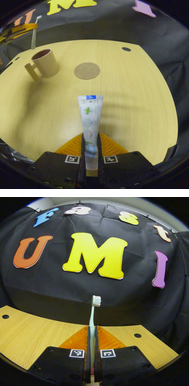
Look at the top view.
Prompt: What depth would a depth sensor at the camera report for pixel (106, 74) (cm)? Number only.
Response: 28.7

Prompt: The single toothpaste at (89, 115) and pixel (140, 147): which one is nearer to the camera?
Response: single toothpaste at (89, 115)

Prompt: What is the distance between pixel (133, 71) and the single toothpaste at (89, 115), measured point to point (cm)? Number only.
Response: 27.6

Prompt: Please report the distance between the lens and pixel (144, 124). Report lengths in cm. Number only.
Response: 19.2

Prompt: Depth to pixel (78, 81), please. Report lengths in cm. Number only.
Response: 27.2

